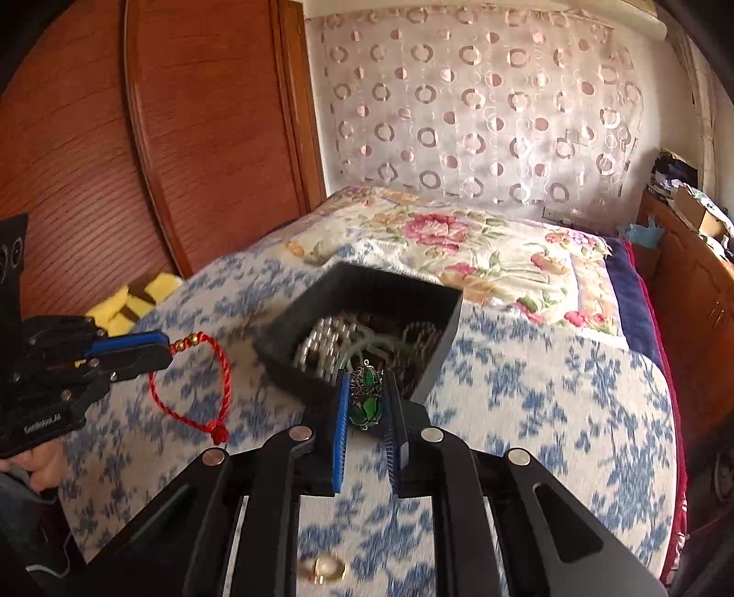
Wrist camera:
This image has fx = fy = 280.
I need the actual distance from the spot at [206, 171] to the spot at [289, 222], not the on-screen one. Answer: Approximately 49.9 centimeters
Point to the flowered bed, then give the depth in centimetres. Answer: [551, 413], 18.7 centimeters
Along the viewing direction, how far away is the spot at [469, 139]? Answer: Approximately 155.5 centimeters
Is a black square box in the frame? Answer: Yes
